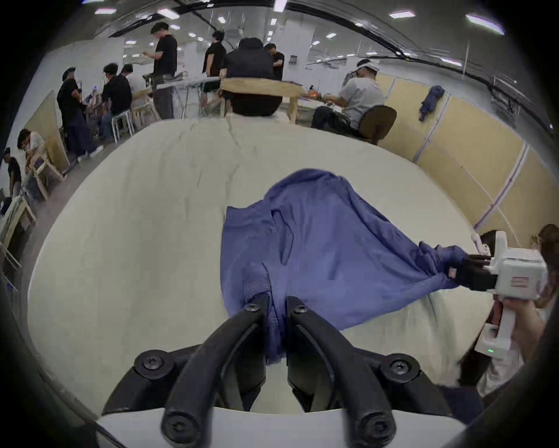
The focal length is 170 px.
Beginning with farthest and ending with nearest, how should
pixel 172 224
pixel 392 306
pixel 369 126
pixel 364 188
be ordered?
pixel 369 126
pixel 364 188
pixel 172 224
pixel 392 306

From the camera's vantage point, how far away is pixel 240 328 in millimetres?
70

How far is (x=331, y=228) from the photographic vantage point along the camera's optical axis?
0.29 metres

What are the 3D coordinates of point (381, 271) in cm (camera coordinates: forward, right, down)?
(24.9, 17.9, 8.3)

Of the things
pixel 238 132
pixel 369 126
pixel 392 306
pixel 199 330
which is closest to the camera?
pixel 199 330

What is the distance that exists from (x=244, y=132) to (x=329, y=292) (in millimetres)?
644

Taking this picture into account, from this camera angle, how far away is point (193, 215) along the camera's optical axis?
28.3 centimetres

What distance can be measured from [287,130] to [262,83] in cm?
36.8

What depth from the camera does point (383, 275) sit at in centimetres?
24.5

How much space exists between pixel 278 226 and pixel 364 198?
29.7cm

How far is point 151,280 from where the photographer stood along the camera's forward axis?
0.621 ft

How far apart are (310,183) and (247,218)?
0.19m

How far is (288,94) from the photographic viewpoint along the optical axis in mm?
797

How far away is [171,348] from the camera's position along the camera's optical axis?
141mm

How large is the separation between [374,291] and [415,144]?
2027mm

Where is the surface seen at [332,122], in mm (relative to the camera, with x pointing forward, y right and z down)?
(1435, 543, -1050)

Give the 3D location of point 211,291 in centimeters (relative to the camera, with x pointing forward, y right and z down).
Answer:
(20.5, -9.4, 9.2)

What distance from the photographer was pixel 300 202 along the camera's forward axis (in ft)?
1.05

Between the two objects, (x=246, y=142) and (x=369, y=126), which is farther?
(x=369, y=126)

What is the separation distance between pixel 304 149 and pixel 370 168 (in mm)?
290

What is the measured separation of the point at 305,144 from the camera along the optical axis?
2.005 feet

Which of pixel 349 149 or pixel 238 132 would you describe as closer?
pixel 238 132

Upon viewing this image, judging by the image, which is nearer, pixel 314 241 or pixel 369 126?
pixel 314 241
